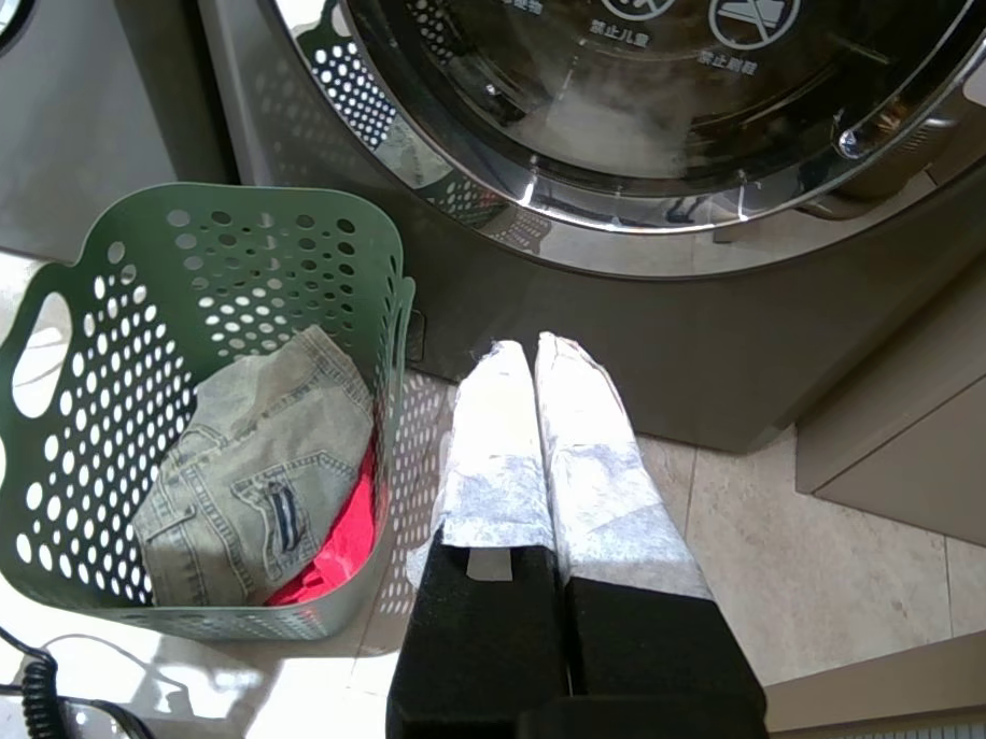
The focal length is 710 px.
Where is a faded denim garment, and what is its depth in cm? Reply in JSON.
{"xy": [235, 517], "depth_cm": 64.1}
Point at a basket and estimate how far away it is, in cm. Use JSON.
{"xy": [220, 265], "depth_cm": 71.1}
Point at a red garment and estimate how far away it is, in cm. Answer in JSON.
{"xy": [349, 544], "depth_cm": 68.8}
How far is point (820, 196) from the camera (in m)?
0.51
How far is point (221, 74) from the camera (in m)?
0.62
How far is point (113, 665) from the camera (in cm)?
70.3
